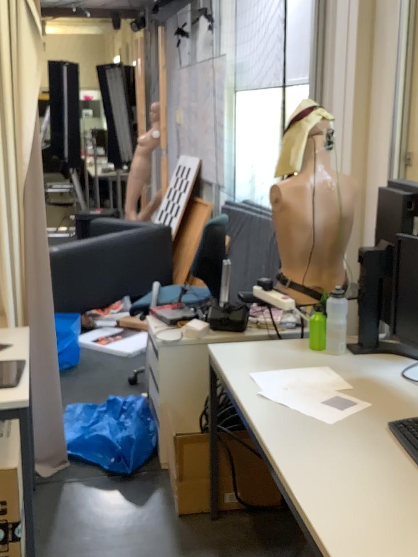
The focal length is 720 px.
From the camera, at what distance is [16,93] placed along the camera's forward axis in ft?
9.62

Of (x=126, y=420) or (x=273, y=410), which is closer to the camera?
(x=273, y=410)

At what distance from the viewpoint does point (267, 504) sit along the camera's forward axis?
298 centimetres

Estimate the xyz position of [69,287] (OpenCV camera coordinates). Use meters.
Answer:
(-0.96, 0.06, 4.96)

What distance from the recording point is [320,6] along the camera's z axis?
3.63 m

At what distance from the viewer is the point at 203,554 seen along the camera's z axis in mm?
2686

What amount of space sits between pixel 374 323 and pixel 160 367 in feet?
3.63

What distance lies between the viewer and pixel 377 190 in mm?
3099

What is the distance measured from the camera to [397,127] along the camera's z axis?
309cm

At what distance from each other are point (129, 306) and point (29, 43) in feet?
6.65

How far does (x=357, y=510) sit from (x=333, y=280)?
143cm

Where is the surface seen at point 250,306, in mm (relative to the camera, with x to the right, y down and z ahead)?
(185, 128, 3215)

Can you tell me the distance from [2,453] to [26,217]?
1.04 meters

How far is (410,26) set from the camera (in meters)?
2.88

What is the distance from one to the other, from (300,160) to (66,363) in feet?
7.34

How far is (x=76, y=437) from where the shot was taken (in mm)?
3328

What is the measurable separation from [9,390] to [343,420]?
3.55 ft

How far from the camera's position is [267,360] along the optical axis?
2608 millimetres

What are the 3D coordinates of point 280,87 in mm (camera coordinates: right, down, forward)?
(479, -1286, 4782)
